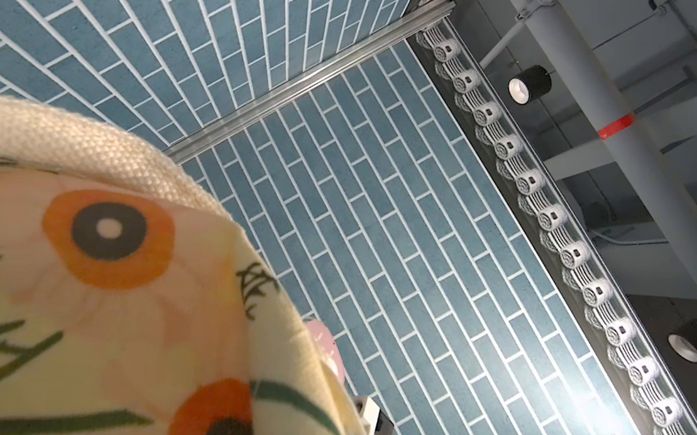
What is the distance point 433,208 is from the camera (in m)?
0.897

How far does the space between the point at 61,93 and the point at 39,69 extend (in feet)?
0.186

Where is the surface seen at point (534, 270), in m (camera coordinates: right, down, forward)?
(0.349, 0.091, 0.916)

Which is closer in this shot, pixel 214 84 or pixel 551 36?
pixel 214 84

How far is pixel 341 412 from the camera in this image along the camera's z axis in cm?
8.8

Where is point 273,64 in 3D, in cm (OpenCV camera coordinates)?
(-14.5, -26.4, 75.0)

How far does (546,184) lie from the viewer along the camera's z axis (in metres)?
0.933

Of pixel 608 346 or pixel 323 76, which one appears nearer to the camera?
pixel 323 76

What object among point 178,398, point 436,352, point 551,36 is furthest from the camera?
point 551,36

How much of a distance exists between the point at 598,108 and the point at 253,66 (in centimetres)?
193.8

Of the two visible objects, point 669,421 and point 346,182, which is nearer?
point 346,182

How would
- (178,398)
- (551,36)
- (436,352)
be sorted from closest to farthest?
(178,398) → (436,352) → (551,36)

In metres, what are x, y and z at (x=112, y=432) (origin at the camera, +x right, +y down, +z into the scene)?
(-0.042, 0.035, 0.071)

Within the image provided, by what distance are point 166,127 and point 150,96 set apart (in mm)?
125

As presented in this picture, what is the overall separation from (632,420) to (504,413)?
0.240m

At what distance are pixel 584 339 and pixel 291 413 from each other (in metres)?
0.967

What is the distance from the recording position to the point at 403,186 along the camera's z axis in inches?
35.13

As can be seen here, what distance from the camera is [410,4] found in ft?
2.820

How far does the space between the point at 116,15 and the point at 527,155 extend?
2.638ft

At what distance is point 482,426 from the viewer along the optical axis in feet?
2.853

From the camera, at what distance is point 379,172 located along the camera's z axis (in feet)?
2.910

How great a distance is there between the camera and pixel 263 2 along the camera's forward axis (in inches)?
22.00

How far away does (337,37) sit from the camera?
0.800 m
